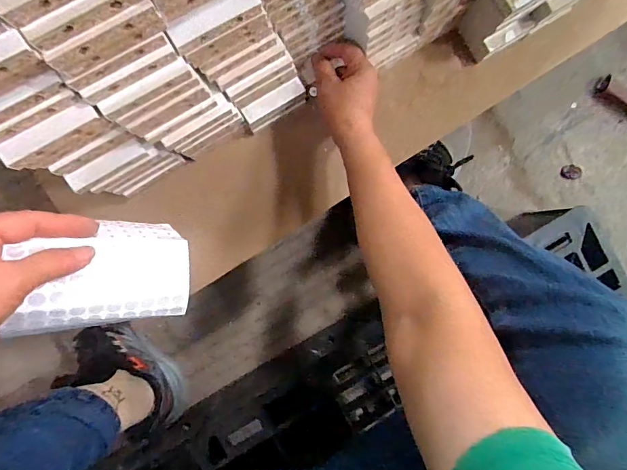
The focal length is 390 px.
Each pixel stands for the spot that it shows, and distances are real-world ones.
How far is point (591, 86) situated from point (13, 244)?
875mm

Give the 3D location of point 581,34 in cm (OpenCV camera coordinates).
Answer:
(38.5, -28.8, 54.4)

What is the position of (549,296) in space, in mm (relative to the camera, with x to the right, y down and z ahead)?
(194, 50, 317)

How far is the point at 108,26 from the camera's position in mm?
248

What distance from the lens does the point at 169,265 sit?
0.329m

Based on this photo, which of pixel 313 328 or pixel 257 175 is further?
pixel 313 328

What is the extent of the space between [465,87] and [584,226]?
0.875 ft

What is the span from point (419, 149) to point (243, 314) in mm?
375

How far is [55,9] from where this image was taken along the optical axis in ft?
0.745

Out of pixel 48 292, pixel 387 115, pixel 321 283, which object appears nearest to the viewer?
pixel 48 292

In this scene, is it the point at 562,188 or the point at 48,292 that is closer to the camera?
the point at 48,292

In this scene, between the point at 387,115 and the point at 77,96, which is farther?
the point at 387,115

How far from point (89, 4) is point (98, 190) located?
0.207 meters

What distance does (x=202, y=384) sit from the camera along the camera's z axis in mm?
617

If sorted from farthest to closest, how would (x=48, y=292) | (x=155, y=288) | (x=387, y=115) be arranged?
(x=387, y=115) → (x=155, y=288) → (x=48, y=292)

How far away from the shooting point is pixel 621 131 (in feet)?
2.324

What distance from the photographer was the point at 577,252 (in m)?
0.559

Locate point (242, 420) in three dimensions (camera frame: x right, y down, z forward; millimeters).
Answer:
(-90, 238, 511)

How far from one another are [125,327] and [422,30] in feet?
1.807

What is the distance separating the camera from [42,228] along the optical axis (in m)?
0.276

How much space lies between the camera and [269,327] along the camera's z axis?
0.644m

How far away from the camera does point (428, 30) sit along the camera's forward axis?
461 mm

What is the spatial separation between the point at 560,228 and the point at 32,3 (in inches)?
24.49
